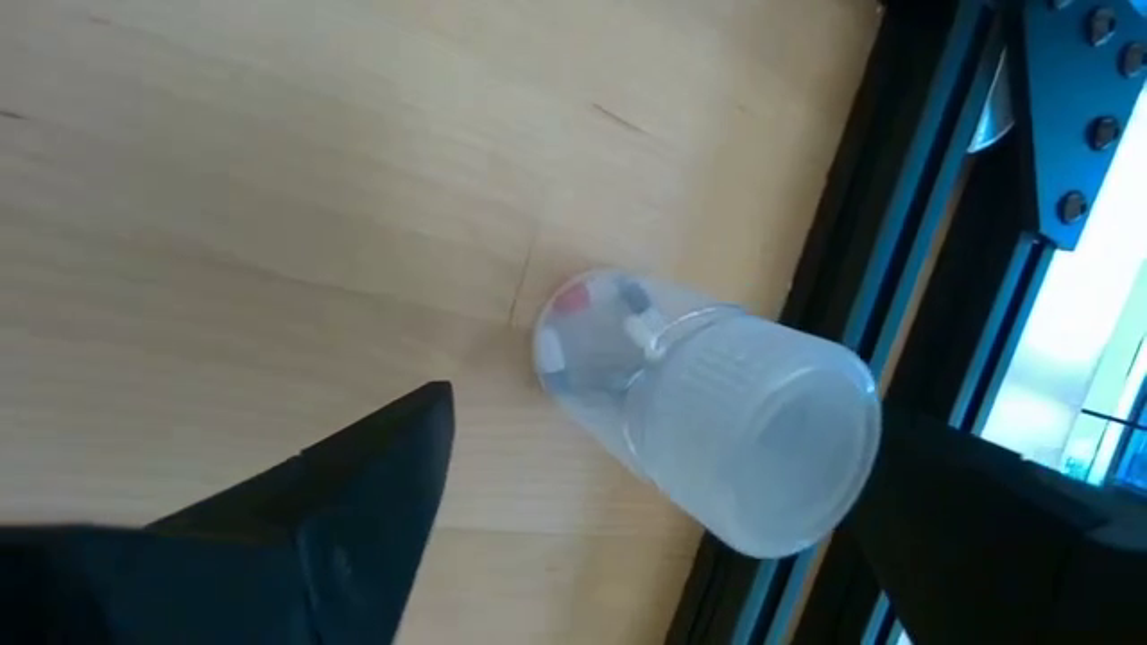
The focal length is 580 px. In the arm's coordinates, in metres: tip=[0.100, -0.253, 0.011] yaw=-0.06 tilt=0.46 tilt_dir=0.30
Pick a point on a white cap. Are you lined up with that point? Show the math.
White cap: pixel (717, 421)
Spot straight below the gripper: (630, 415)
Offset right in the picture ~ -0.002 m
Offset up in the picture ~ 0.009 m
Picture right, in the arm's axes = (cos(yaw), sin(yaw)) = (cos(-0.06), sin(-0.06)) = (0.998, -0.060)
Picture up, in the arm's axes = (-sin(yaw), cos(yaw)) = (0.060, 0.998)
Move = offset right * picture right + offset up * picture up = -0.002 * (0.998, -0.060) + 0.009 * (0.060, 0.998) = (-0.001, 0.009) m
Target = tip + move = (0.100, -0.253) + (-0.001, 0.009) = (0.099, -0.244) m
Distance to move = sqrt((-0.001)**2 + 0.009**2) = 0.009 m
Lined up (within 0.02 m)? 0.009 < 0.02, so yes
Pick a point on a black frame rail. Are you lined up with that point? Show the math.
Black frame rail: pixel (896, 235)
Spot straight below the gripper: (630, 415)
Offset right in the picture ~ 0.076 m
Offset up in the picture ~ 0.032 m
Picture right, in the arm's axes = (cos(yaw), sin(yaw)) = (cos(-0.06), sin(-0.06)) = (0.998, -0.060)
Picture up, in the arm's axes = (-sin(yaw), cos(yaw)) = (0.060, 0.998)
Move = offset right * picture right + offset up * picture up = 0.076 * (0.998, -0.060) + 0.032 * (0.060, 0.998) = (0.078, 0.027) m
Target = tip + move = (0.100, -0.253) + (0.078, 0.027) = (0.178, -0.226) m
Distance to move = sqrt(0.078**2 + 0.027**2) = 0.083 m
Lined up (within 0.02 m)? 0.083 >= 0.02, so no
